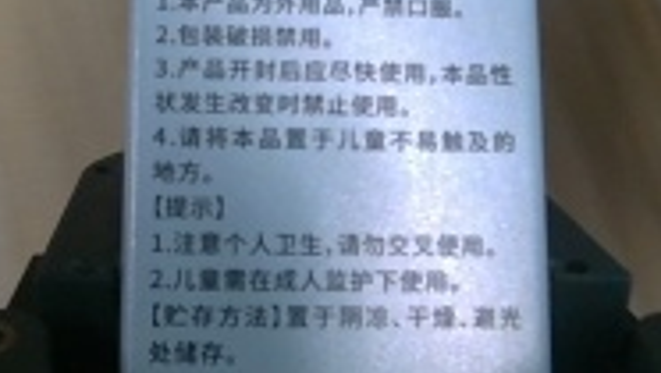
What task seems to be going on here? Gripping or picking up a box
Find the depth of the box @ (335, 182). The distance between the camera and the box @ (335, 182) comes out to 72 mm.
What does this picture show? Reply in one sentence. It shows a close-up of a pale, bluish-silver box printed with dark Chinese text, with black gripper parts on both sides of it.
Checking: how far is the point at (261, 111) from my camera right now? By my estimate, the point at (261, 111) is 71 mm from the camera.
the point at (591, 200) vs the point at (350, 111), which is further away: Of the point at (591, 200) and the point at (350, 111), the one with the larger depth is the point at (591, 200).
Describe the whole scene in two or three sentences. A pale, slightly shiny package covered in lines of dark Chinese text fills the middle of the view. Black mechanical parts, likely a gripper, are visible to its left and right. Behind them is a blurry, brownish surface.
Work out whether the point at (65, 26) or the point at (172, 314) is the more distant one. In this photo, of the point at (65, 26) and the point at (172, 314), the more distant one is the point at (65, 26).
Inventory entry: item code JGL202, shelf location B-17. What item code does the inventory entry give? JGL202
